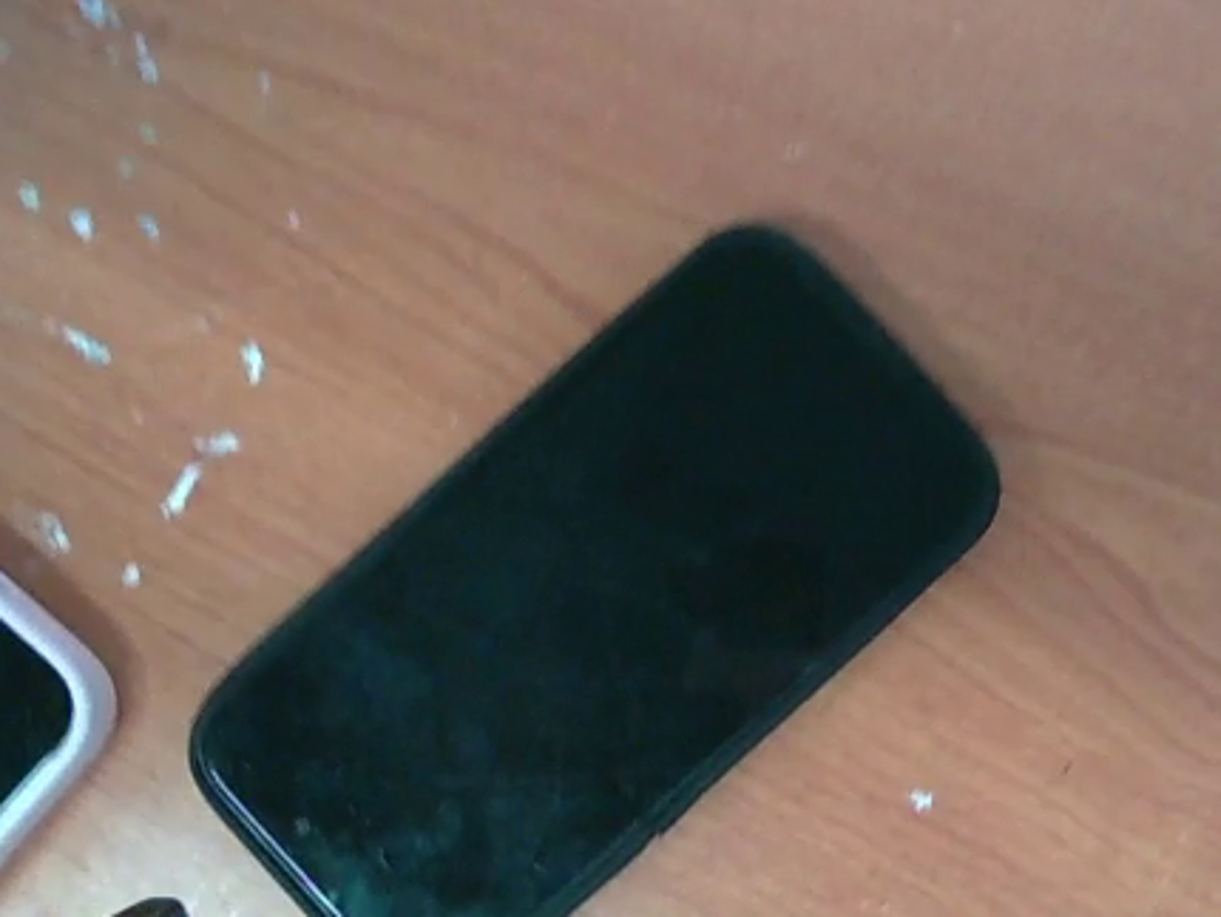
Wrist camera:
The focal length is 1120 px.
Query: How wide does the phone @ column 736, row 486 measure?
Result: ~7.5 centimetres
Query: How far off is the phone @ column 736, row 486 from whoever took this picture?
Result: ~20.6 centimetres
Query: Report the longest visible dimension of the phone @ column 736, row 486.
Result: ~15.1 centimetres
